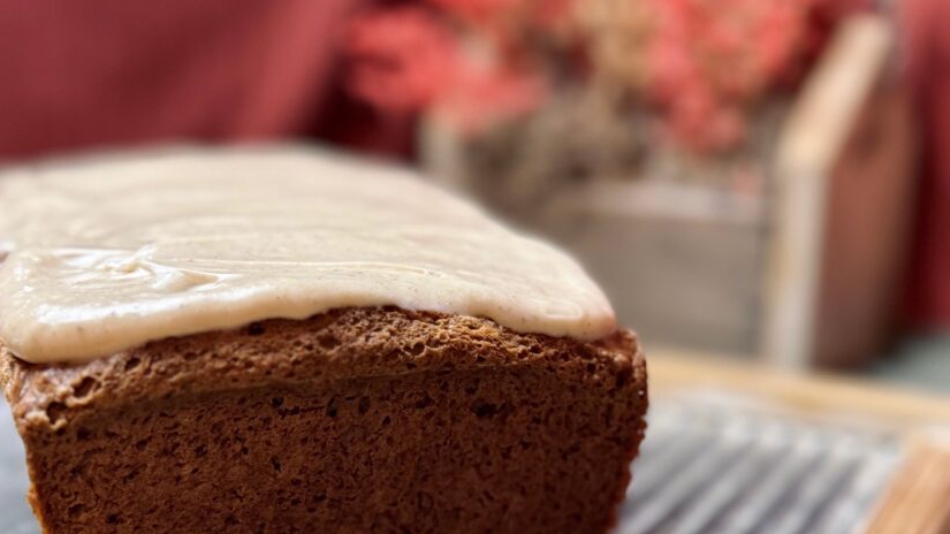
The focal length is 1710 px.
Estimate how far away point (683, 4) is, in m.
0.520
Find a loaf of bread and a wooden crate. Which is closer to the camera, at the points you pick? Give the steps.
Loaf of bread: at (317, 474), depth: about 32.1 cm
Wooden crate: at (758, 235), depth: about 51.1 cm
Depths: 32.1 < 51.1
Closer to the camera: loaf of bread
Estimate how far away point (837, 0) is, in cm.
53.1
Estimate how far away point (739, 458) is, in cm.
43.0
